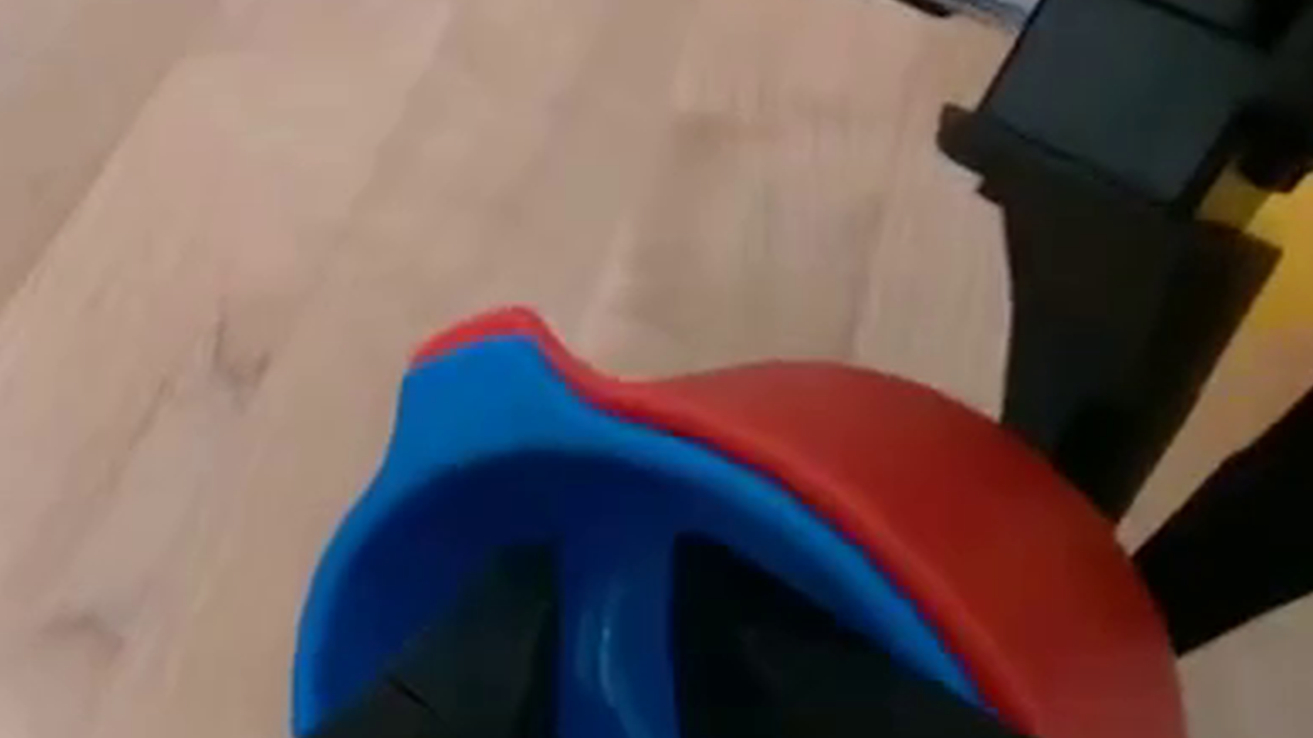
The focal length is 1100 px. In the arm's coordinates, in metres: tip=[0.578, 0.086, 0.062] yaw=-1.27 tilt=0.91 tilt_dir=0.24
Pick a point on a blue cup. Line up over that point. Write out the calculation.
Blue cup: at (441, 519)
Spot straight below the gripper: (621, 598)
Offset right in the image ≈ -0.018 m
Offset up in the image ≈ 0.006 m
Image right, in the arm's axes = (cos(yaw), sin(yaw)) = (cos(-1.27), sin(-1.27)) = (0.296, -0.955)
Image up, in the arm's axes = (-sin(yaw), cos(yaw)) = (0.955, 0.296)
Move = offset right × image right + offset up × image up = -0.018 × (0.296, -0.955) + 0.006 × (0.955, 0.296) = (0.000, 0.019) m
New position = tip + move = (0.578, 0.086) + (0.000, 0.019) = (0.578, 0.105) m
Length of the move = √(0.000² + 0.019²) = 0.019 m
Lined up before moving (within 0.02 m)? 0.019 < 0.02, so yes
